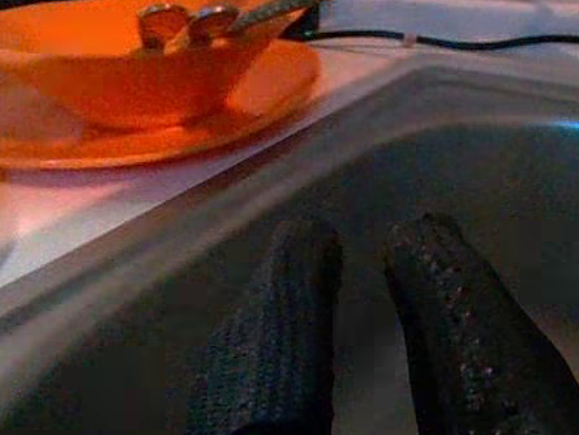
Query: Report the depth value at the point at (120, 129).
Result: Approximately 30.6 centimeters
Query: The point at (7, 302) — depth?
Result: Approximately 19.1 centimeters
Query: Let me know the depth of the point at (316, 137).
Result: Approximately 28.8 centimeters
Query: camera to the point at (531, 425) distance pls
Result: Approximately 5.6 centimeters
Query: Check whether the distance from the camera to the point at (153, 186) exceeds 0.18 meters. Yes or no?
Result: Yes
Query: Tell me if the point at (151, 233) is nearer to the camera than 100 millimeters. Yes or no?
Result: No
